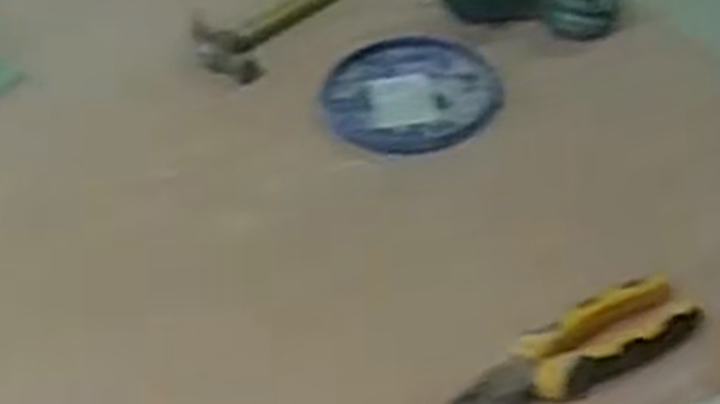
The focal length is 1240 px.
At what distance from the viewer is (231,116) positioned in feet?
3.508

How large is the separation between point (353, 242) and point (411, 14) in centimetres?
32.9

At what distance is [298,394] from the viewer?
828 mm

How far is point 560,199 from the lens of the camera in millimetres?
909

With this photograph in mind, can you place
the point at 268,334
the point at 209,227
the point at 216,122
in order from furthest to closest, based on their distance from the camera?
the point at 216,122, the point at 209,227, the point at 268,334

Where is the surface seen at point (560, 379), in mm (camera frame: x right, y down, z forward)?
(132, 117, 811)

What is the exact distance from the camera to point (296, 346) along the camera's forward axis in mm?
849

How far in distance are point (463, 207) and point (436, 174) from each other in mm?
49

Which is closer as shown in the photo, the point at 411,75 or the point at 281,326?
the point at 281,326

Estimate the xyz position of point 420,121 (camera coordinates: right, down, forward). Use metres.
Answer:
(0.051, -0.069, 1.052)

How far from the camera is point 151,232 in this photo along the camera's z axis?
0.948 m

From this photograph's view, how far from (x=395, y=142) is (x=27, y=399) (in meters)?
0.342

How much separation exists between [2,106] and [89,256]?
0.238 m

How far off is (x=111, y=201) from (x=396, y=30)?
1.033 feet

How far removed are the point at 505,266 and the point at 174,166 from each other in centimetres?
30.1

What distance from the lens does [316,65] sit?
111.7 cm

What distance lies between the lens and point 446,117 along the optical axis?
1054 mm

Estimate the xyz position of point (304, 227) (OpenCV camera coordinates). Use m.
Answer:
(-0.040, 0.019, 0.917)

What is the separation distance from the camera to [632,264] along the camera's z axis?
0.897 metres

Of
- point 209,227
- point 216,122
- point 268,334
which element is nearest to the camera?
point 268,334

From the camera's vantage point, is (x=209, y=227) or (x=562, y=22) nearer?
(x=209, y=227)

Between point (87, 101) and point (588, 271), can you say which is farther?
point (87, 101)

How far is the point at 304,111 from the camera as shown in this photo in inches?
41.95
